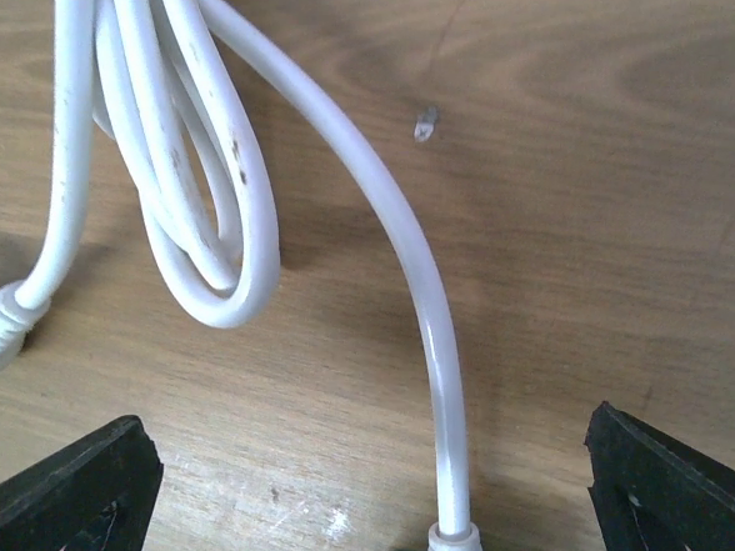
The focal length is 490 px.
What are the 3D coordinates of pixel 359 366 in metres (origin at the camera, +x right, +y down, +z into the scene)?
(-0.002, 0.024, 0.128)

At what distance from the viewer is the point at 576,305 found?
0.113 meters

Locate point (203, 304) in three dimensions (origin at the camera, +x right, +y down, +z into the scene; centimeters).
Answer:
(-3.6, 0.6, 10.7)

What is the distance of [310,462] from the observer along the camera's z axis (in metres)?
0.133

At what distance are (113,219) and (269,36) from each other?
0.239 ft

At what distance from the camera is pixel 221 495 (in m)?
0.142

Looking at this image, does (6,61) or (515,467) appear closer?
(515,467)

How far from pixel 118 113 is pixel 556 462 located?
0.127 metres

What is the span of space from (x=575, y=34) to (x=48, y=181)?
16.1cm

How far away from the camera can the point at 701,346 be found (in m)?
0.105

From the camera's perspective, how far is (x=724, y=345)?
0.104 m

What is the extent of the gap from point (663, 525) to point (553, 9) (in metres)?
0.108

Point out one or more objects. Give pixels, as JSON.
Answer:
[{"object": "glossy white cable", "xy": [435, 341]}]

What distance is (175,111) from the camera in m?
0.106

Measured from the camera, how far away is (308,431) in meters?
0.133

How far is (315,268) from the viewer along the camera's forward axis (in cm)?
13.1

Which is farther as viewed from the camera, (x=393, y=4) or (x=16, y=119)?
(x=16, y=119)

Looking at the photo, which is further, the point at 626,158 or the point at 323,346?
the point at 323,346
